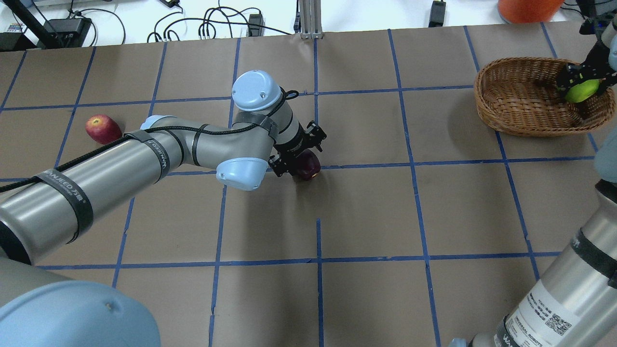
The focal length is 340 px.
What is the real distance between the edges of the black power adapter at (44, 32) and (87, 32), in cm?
13.6
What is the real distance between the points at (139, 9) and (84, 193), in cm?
119.6
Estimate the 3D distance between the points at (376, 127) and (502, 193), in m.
0.354
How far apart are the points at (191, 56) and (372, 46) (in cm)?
57.5
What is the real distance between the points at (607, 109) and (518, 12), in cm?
45.0
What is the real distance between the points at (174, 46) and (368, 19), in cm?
67.4
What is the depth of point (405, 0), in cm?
122.3
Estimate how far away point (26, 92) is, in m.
1.043
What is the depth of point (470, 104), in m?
0.938
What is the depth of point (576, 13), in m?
1.155
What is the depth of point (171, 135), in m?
0.527
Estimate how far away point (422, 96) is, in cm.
95.6
